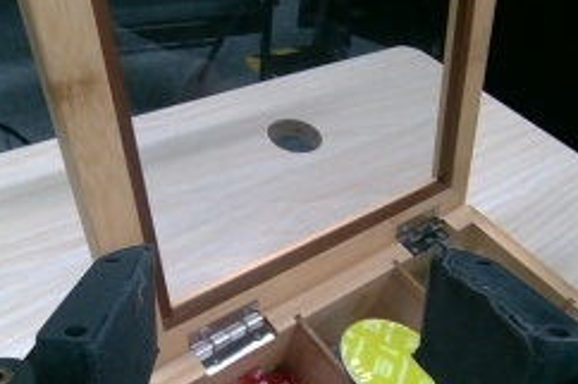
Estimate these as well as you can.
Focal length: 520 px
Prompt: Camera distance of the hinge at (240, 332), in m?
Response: 0.24 metres

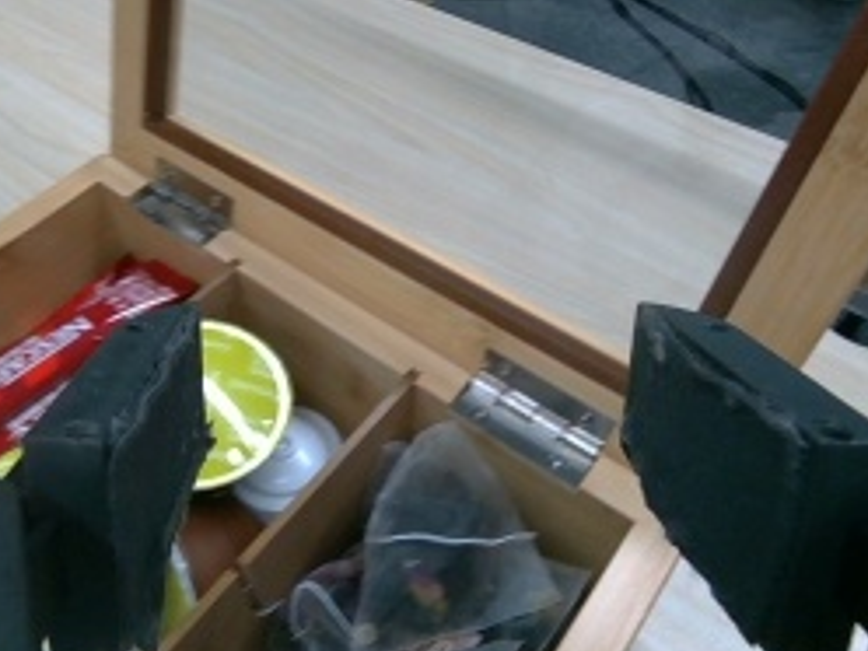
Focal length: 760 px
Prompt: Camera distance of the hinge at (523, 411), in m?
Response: 0.20 metres

